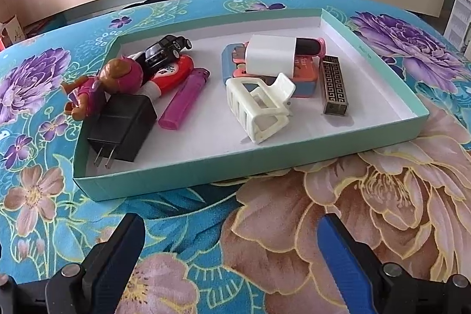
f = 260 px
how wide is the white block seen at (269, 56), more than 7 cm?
No
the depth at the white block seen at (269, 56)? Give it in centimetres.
21.1 cm
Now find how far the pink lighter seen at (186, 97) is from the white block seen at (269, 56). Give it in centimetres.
8.5 cm
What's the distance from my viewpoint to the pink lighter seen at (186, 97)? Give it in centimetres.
24.0 cm
